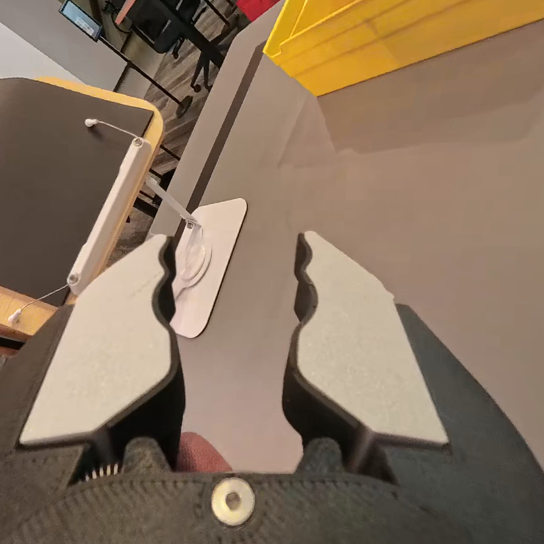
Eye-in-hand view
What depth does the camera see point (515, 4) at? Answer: 30.9cm
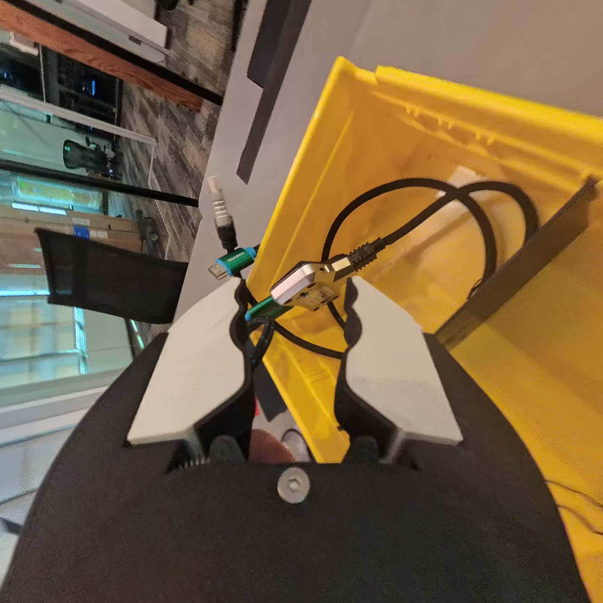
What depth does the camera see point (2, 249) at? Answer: 262.0cm
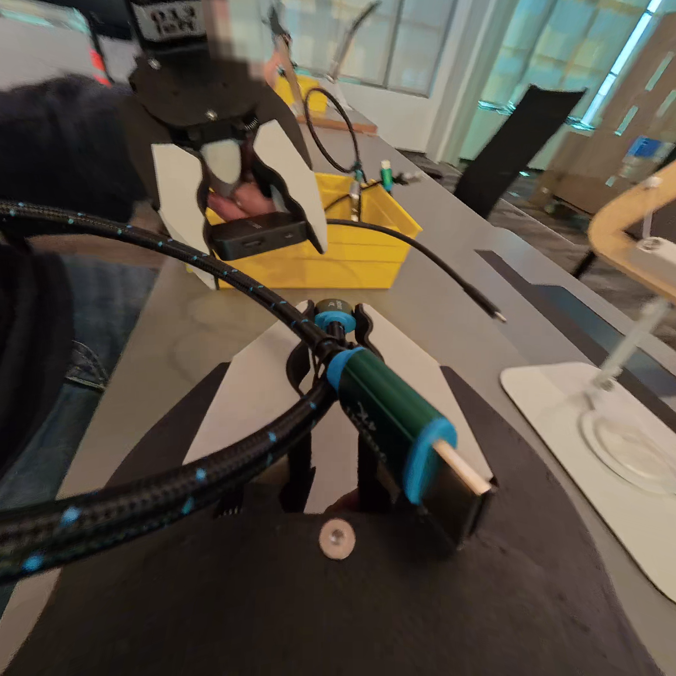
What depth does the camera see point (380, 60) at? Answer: 407.4cm
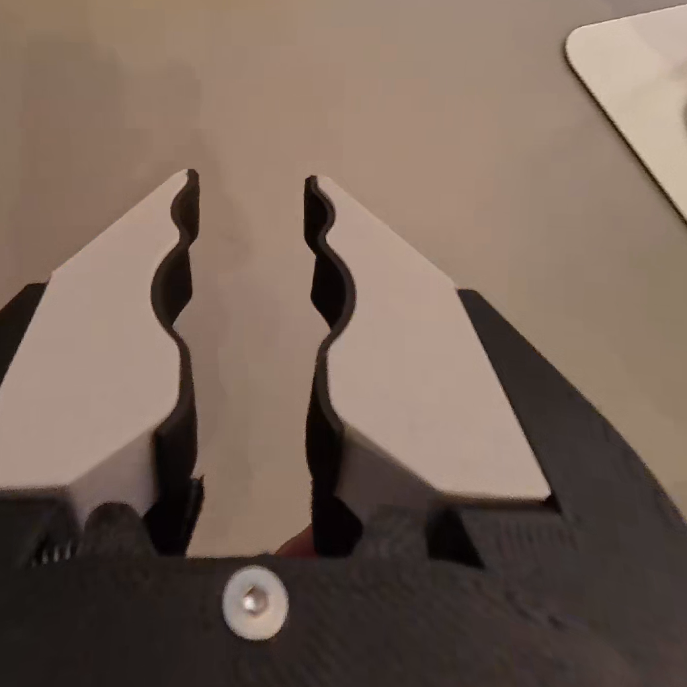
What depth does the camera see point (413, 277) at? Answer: 9.9cm
